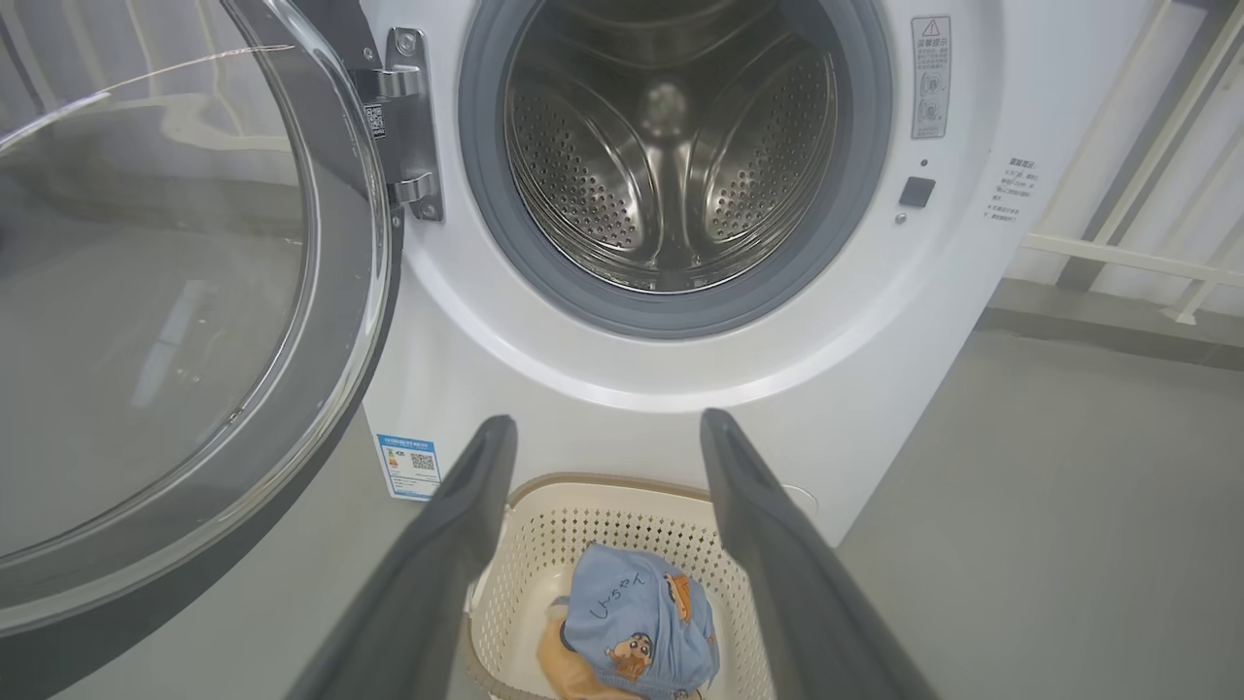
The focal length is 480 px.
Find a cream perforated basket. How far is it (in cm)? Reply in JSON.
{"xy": [568, 513], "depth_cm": 54.4}
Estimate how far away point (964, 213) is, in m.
0.38
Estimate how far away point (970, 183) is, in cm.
36.7
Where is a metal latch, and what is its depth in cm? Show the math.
Pixel: (395, 93)
Opposite edges: (386, 39), (404, 203)
Apparent size = √((404 - 386)² + (203 - 39)²) = 165 px
Real size ≈ 11.6 cm
Distance = focal length × real size / apparent size = 480 × 11.6 / 165 = 33.7 cm
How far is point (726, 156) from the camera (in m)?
0.67
